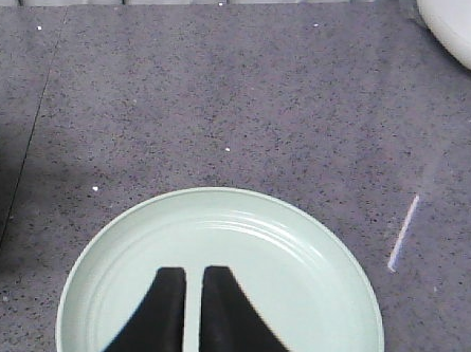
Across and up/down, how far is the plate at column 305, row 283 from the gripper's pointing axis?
3.0 inches to the right; 5.0 inches down.

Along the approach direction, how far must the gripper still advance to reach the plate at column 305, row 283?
8.1 inches.

